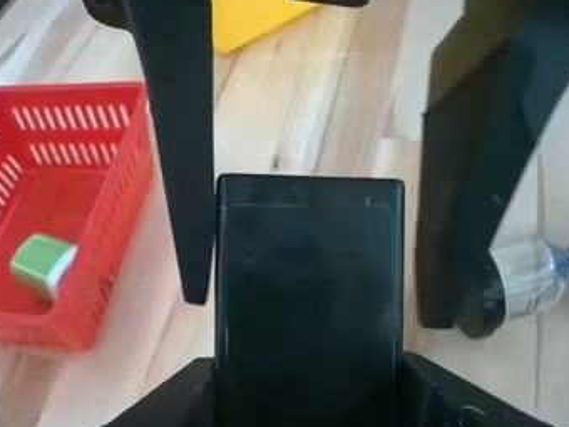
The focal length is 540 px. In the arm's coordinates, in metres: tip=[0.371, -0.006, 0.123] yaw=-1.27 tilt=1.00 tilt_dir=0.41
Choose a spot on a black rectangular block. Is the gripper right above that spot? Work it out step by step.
Black rectangular block: at (307, 313)
Going straight down, the gripper lands at: (309, 381)
Error right in the image ≈ 0.002 m
Error up in the image ≈ 0.004 m
Image right, in the arm's axes = (cos(yaw), sin(yaw)) = (cos(-1.27), sin(-1.27)) = (0.296, -0.955)
Image up, in the arm's axes = (-sin(yaw), cos(yaw)) = (0.955, 0.296)
Move = error right × image right + error up × image up = 0.002 × (0.296, -0.955) + 0.004 × (0.955, 0.296) = (0.004, -0.001) m
Goal = tip + move = (0.371, -0.006) + (0.004, -0.001) = (0.375, -0.007) m
Distance to move = √(0.004² + (-0.001)²) = 0.004 m
Lined up (within 0.02 m)? 0.004 < 0.02, so yes
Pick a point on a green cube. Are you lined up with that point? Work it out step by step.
Green cube: at (42, 265)
Going straight down, the gripper lands at: (309, 381)
Error right in the image ≈ -0.136 m
Error up in the image ≈ 0.120 m
Image right, in the arm's axes = (cos(yaw), sin(yaw)) = (cos(-1.27), sin(-1.27)) = (0.296, -0.955)
Image up, in the arm's axes = (-sin(yaw), cos(yaw)) = (0.955, 0.296)
Move = error right × image right + error up × image up = -0.136 × (0.296, -0.955) + 0.120 × (0.955, 0.296) = (0.074, 0.165) m
Goal = tip + move = (0.371, -0.006) + (0.074, 0.165) = (0.445, 0.159) m
Distance to move = √(0.074² + 0.165²) = 0.181 m
Lined up (within 0.02 m)? 0.181 ≥ 0.02, so no
